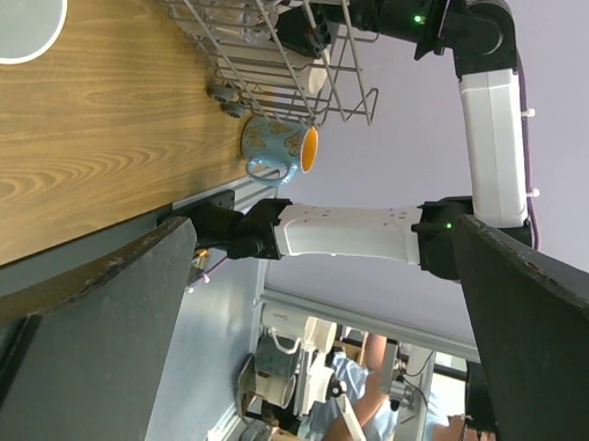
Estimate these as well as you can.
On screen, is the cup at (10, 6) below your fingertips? No
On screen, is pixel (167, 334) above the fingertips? No
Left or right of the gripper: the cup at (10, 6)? Left
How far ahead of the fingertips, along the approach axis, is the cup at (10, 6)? Around 18.4cm
